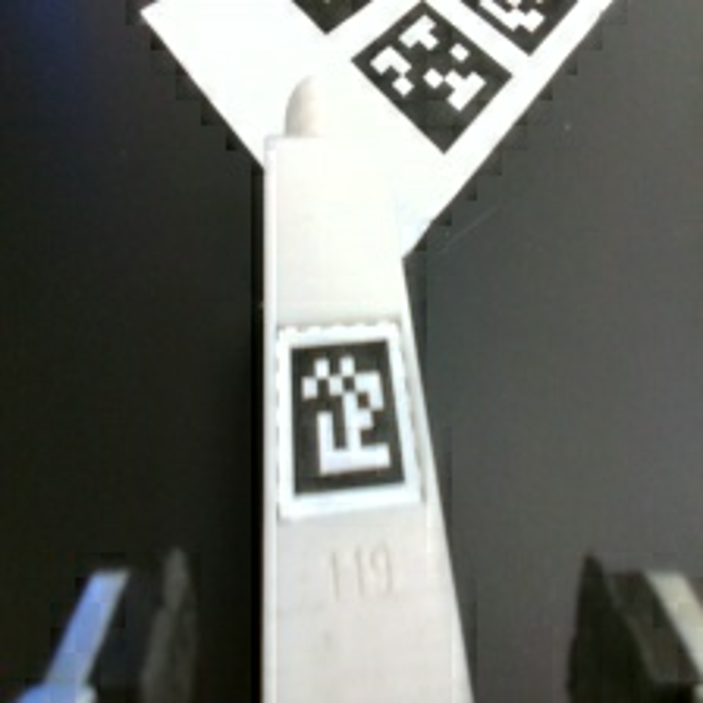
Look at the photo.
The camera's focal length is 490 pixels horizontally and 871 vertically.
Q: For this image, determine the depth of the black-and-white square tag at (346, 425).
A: 0.091 meters
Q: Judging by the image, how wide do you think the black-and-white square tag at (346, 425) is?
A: 0.024 meters
